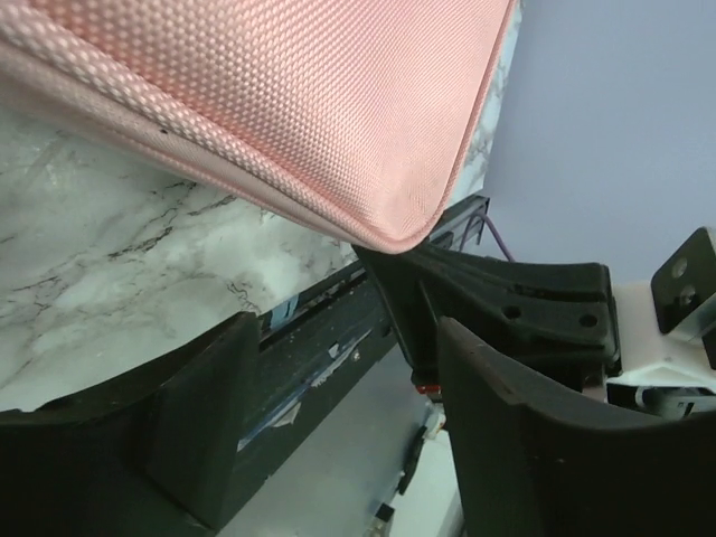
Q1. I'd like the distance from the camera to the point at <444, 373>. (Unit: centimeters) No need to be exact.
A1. 13

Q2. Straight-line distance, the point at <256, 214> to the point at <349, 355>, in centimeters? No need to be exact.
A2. 22

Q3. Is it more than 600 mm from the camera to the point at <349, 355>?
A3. no

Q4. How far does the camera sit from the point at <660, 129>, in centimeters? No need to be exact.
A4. 65

